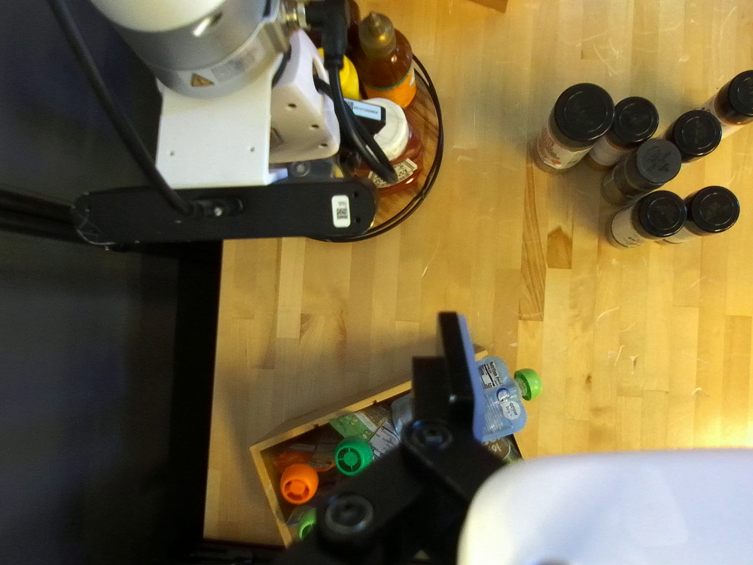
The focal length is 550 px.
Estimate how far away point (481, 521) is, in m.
0.074
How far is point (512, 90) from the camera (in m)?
0.638
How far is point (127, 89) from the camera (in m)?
0.731
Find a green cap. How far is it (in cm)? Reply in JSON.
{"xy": [354, 452], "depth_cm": 48.1}
